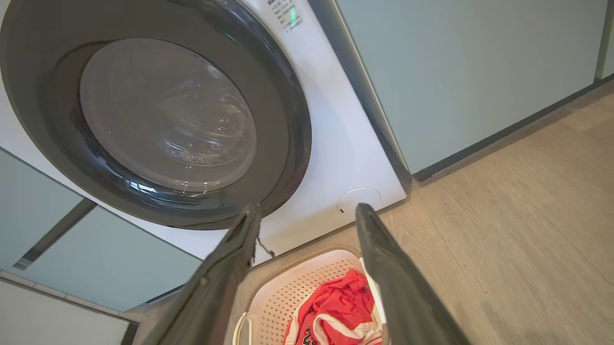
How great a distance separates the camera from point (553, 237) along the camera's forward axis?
405mm

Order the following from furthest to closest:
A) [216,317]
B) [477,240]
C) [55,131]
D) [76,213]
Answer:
[76,213] → [477,240] → [55,131] → [216,317]

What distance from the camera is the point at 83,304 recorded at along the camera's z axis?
861 mm

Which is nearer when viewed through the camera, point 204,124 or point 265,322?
point 204,124

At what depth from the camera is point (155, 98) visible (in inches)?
16.72

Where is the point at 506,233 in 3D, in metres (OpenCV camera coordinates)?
(0.396, 0.123, 0.452)

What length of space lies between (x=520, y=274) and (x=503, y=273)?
25 millimetres

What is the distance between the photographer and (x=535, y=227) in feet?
1.411

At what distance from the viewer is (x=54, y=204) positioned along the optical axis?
20.80 inches

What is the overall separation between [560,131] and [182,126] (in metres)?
0.830

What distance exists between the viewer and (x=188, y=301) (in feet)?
0.212

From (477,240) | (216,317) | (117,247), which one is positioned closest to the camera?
(216,317)

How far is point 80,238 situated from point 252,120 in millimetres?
596

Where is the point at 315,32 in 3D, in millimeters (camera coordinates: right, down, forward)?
(16, -216, 365)

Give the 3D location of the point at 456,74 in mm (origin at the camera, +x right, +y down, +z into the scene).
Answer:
(280, -179, 428)

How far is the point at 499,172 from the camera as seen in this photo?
53.9 centimetres

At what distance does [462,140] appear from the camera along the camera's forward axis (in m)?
0.521

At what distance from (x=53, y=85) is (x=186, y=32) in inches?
9.81

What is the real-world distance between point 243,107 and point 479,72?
0.442m

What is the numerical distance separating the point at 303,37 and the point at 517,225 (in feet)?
1.742

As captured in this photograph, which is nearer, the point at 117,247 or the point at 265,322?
the point at 265,322

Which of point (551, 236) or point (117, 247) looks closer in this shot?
point (551, 236)

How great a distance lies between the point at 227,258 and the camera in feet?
0.262
